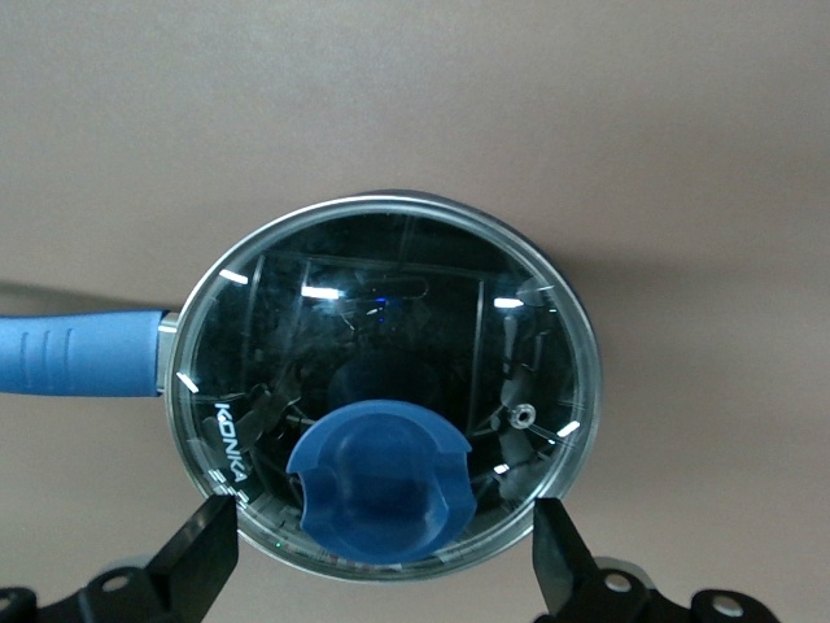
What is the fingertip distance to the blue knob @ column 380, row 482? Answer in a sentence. The blue knob @ column 380, row 482 sits 0.9 centimeters from the gripper's fingertips.
